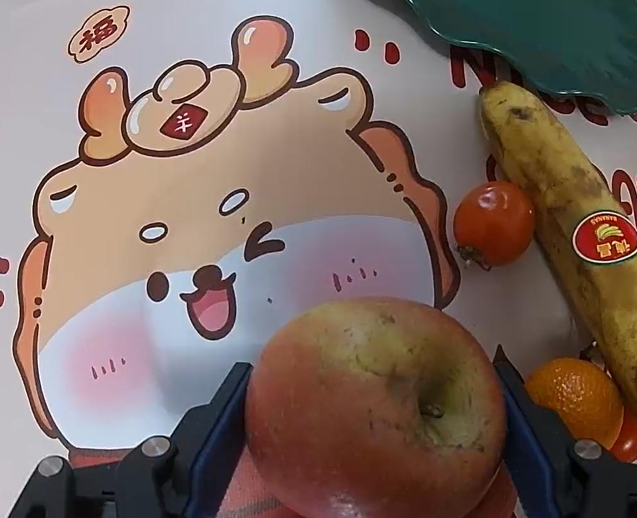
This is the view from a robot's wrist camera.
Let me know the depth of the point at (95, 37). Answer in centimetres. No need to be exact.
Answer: I'd say 15 centimetres.
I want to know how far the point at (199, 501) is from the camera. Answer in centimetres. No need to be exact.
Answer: Close to 7 centimetres.
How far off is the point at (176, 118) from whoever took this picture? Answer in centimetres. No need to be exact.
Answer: Depth: 14 centimetres.
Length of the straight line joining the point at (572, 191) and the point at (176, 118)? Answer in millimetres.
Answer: Roughly 150 millimetres.
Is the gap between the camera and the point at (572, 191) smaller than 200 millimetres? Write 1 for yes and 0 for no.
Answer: 1
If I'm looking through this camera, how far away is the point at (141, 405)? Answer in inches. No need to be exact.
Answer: The point at (141, 405) sits about 5 inches away.
